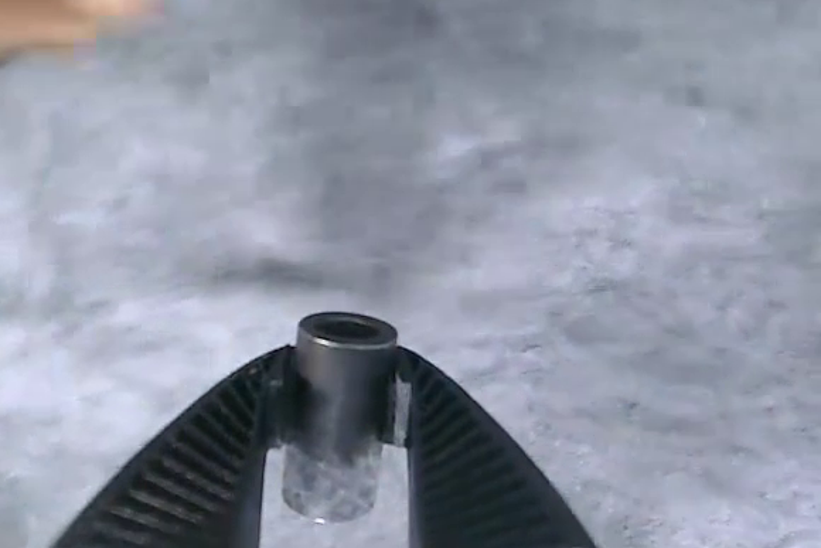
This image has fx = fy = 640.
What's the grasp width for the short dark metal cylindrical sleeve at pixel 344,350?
1.8 centimetres
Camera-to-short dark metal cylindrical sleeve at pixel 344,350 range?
10.7 centimetres
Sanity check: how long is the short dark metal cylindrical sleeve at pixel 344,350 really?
3.9 centimetres
